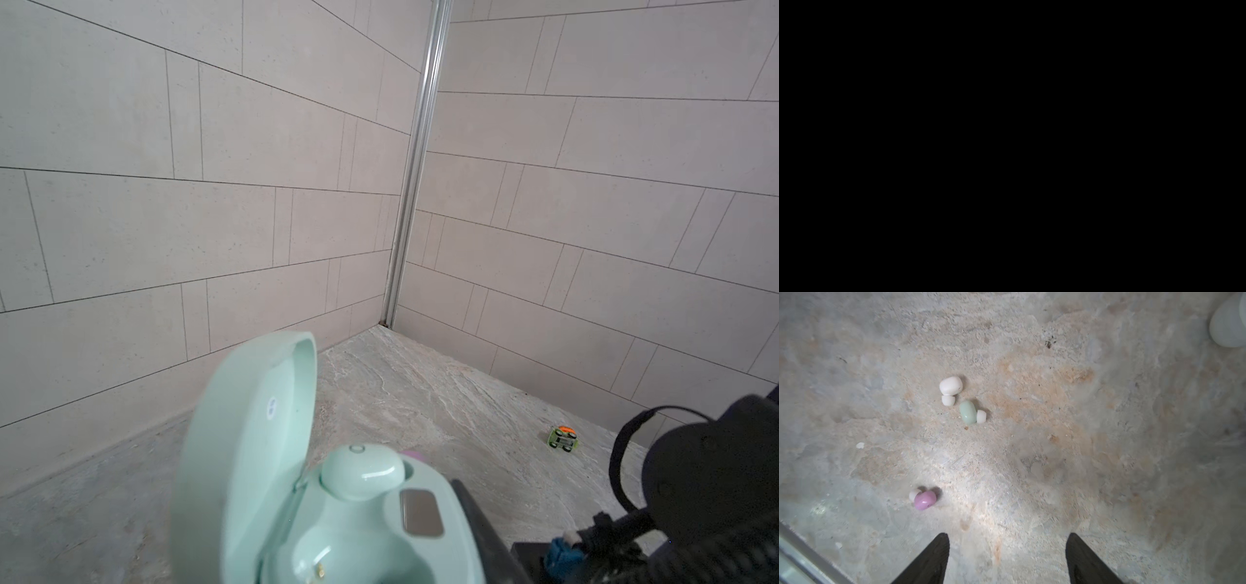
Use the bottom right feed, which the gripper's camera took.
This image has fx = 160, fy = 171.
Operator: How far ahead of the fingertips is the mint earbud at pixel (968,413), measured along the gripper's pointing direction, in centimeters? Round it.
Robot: approx. 9 centimeters
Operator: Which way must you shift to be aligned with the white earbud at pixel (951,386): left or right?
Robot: left
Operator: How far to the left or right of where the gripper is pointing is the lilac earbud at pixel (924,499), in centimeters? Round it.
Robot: 8 centimeters left
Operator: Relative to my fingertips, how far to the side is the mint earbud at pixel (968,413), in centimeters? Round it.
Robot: 4 centimeters left
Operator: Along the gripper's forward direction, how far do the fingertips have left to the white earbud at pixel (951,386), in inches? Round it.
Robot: approx. 4 inches
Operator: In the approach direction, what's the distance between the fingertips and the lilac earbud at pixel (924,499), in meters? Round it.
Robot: approx. 0.06 meters
